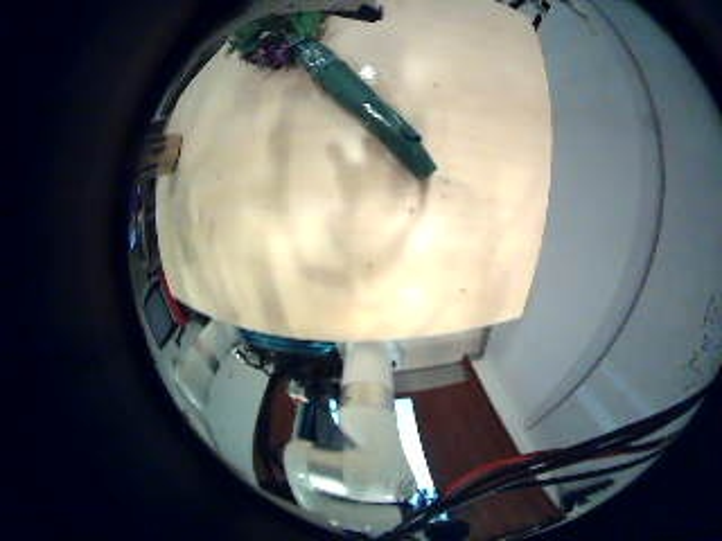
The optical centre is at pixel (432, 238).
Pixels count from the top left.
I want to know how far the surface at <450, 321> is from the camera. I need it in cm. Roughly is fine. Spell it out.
thirty-one centimetres
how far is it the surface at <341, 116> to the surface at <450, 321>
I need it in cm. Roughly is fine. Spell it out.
thirty-eight centimetres
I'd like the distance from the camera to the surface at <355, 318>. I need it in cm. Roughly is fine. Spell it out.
twenty-six centimetres
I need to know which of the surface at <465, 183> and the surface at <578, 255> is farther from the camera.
the surface at <578, 255>
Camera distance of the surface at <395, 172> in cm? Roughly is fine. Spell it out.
twenty-two centimetres
